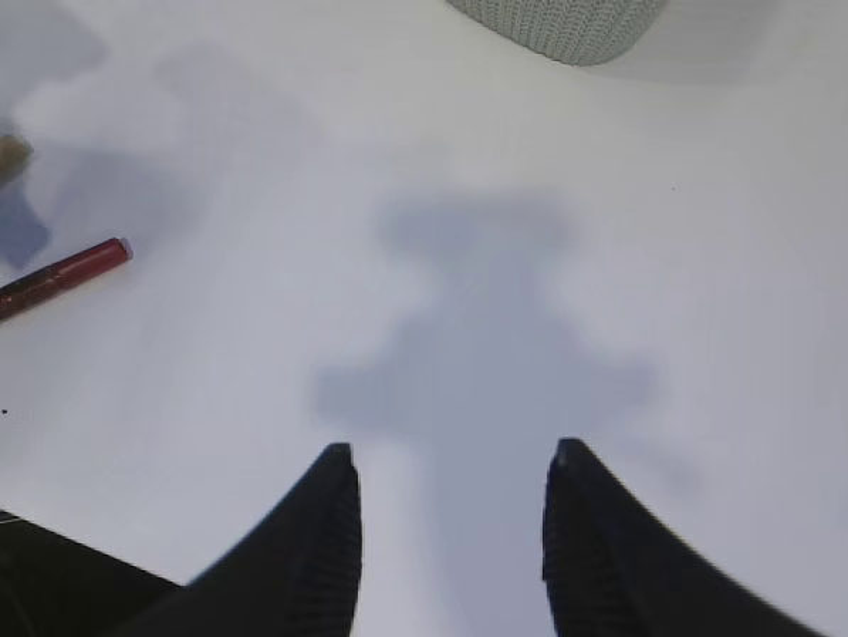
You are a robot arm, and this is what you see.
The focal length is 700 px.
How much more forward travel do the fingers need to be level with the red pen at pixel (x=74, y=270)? 22.4 centimetres
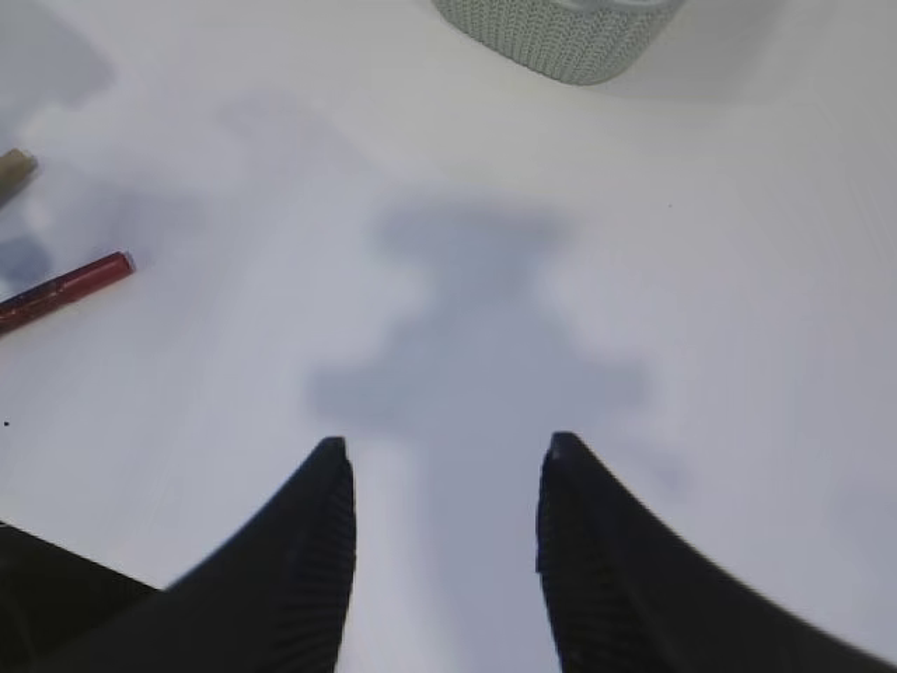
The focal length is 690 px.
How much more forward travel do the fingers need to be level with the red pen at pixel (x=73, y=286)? 21.9 centimetres
